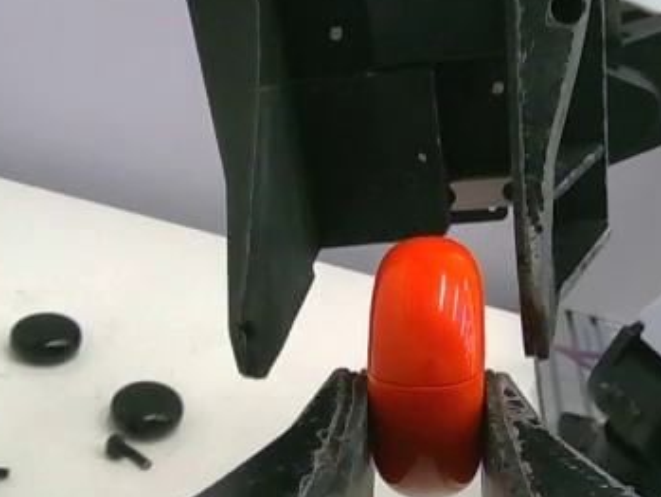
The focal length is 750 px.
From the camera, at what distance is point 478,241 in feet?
2.695

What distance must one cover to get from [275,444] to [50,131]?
0.818 meters

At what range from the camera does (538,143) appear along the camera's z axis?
15.3 cm

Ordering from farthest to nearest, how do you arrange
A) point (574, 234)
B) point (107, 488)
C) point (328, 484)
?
point (107, 488) > point (574, 234) > point (328, 484)

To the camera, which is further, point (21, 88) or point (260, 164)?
point (21, 88)

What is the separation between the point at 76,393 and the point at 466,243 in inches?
17.45

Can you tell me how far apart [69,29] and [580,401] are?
0.627m

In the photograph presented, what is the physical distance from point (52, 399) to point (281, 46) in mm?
425

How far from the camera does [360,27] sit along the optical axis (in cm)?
20.3

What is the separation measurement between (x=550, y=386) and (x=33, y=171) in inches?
23.90

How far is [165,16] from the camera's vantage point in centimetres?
77.8

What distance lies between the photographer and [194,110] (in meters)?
0.813

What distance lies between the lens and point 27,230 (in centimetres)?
74.9

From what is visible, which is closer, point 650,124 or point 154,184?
point 650,124

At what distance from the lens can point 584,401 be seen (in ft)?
2.188

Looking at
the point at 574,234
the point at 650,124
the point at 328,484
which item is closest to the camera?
the point at 328,484

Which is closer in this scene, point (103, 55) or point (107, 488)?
point (107, 488)

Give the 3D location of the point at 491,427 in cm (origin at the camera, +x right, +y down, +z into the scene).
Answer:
(2.4, 2.7, 10.9)

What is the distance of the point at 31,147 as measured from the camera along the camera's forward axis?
863mm

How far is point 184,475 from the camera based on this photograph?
19.83 inches

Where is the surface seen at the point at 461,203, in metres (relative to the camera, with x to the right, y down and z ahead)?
(0.039, -0.013, 0.216)

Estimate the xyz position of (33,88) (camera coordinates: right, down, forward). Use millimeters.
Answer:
(-308, -166, 835)

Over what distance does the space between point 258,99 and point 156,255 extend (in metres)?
0.600
